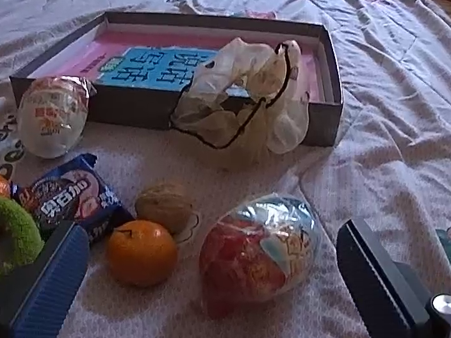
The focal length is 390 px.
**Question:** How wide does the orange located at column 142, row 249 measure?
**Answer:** I'd estimate 1.5 inches.

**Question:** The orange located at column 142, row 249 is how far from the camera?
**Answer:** Somewhere near 7.6 inches.

